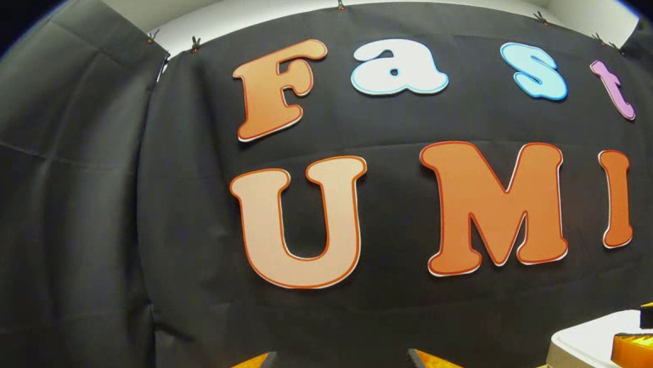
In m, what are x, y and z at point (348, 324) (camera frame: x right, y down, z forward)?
(0.046, 0.335, 0.504)

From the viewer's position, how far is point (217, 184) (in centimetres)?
66.1

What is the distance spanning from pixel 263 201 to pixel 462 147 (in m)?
0.46

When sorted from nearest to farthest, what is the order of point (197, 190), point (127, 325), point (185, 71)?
point (127, 325) < point (197, 190) < point (185, 71)

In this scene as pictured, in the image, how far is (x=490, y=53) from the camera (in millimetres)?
592

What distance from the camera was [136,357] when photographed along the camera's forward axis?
38.5 cm

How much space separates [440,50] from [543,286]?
72.0cm

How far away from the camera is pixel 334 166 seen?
0.59 m

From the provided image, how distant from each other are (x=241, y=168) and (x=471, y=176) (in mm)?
527

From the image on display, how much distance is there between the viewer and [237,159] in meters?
0.66

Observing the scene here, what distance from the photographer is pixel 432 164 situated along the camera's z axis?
0.54 metres

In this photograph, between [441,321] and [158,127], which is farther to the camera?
[158,127]

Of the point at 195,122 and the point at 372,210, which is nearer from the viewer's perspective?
the point at 372,210

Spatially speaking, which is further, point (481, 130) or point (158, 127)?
point (158, 127)

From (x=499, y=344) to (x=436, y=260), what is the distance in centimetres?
28.1

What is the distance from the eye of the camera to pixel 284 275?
1.818 feet

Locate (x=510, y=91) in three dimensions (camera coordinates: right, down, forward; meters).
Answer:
(0.460, -0.304, 0.553)

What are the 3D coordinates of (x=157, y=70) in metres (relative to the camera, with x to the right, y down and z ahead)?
(-0.588, -0.495, 0.757)

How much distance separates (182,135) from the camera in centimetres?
68.3

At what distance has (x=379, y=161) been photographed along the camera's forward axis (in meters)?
0.57

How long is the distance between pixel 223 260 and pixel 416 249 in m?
0.45

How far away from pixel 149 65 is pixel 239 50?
0.33m

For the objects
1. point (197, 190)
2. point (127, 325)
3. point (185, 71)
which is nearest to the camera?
point (127, 325)
